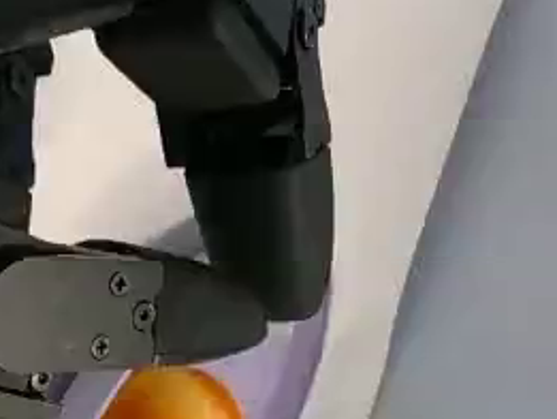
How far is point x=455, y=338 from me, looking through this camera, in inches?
24.7
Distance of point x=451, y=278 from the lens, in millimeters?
622
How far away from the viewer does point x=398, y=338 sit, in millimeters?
656
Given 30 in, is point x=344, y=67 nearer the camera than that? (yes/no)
yes
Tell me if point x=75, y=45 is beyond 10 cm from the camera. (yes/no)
yes
